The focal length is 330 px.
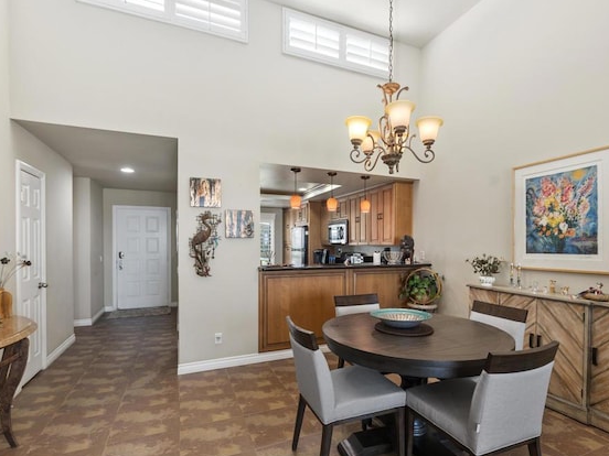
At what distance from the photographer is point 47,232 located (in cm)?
385

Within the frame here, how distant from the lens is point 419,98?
4.75 meters

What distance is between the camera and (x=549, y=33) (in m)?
3.07

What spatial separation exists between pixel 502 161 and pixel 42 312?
209 inches

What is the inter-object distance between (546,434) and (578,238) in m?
1.62

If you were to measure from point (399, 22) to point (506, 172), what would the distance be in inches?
93.5

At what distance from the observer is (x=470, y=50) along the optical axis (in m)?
3.96

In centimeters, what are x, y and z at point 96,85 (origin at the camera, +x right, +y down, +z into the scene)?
(-195, -134, 323)

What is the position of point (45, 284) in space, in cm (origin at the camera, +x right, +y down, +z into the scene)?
(-279, 62, 372)

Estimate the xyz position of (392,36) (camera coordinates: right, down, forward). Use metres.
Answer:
(1.20, -2.60, 4.45)

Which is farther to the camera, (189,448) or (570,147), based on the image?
(570,147)

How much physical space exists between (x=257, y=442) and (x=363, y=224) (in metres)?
4.02

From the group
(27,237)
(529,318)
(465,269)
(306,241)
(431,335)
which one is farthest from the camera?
(306,241)

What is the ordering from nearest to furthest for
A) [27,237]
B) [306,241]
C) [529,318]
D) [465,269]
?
1. [529,318]
2. [27,237]
3. [465,269]
4. [306,241]

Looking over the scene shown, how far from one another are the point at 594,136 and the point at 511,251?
128 cm

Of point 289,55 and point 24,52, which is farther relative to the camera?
point 289,55

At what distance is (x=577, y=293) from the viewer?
277 centimetres

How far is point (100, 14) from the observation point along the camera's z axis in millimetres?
3250

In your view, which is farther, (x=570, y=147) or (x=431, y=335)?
(x=570, y=147)

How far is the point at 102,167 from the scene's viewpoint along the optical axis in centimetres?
486

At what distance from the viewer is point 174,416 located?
2.66 m

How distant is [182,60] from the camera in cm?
354

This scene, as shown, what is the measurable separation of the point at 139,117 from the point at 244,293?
2116mm
